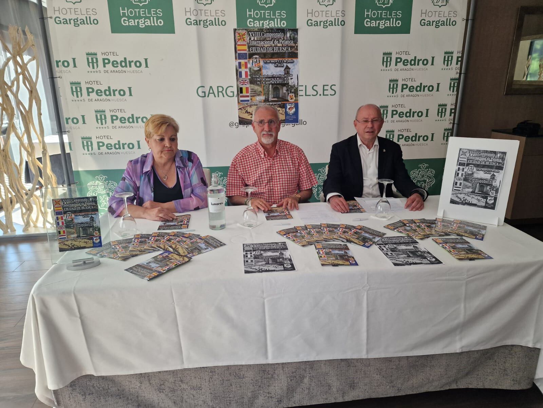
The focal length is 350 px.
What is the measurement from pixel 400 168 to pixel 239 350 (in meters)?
1.99

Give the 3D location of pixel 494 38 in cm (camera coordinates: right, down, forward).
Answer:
(256, -189, 398)

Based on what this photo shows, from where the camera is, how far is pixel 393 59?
3.90m

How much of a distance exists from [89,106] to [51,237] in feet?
8.90

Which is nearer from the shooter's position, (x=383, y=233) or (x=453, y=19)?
(x=383, y=233)

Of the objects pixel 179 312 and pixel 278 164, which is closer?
pixel 179 312

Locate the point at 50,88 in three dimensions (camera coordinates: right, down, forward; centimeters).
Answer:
(-242, -125, 379)

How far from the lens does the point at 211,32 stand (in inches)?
143

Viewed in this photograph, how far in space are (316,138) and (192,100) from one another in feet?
4.75

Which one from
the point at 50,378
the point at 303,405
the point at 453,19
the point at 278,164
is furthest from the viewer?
the point at 453,19

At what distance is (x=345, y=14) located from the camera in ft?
12.2

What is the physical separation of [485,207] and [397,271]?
83 cm

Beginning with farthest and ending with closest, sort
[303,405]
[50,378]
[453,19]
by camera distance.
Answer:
1. [453,19]
2. [303,405]
3. [50,378]

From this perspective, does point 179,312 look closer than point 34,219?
Yes

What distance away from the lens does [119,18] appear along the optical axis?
3518mm

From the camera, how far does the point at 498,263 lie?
4.88ft

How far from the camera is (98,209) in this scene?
60.0 inches

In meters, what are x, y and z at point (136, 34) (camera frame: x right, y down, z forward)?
(-1.39, -1.74, 3.57)

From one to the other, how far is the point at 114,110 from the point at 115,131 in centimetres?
22

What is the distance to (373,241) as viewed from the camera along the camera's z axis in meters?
1.71

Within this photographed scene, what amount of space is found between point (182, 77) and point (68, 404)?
314 cm

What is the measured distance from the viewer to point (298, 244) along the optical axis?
170cm

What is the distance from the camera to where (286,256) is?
5.19 feet
